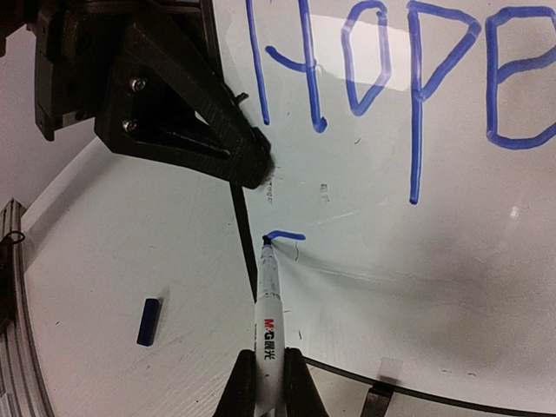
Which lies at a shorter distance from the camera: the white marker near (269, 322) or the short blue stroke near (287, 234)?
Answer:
The closer one is the white marker.
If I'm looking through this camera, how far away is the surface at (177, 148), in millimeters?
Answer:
Approximately 120 millimeters.
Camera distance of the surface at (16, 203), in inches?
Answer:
About 18.2 inches from the camera.
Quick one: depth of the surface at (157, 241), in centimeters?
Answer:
Close to 28.9 centimeters.
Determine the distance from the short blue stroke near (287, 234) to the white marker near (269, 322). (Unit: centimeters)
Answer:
Around 4.1 centimeters, point to point.
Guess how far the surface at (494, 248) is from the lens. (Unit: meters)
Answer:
The camera is 0.080 meters from the surface at (494, 248).
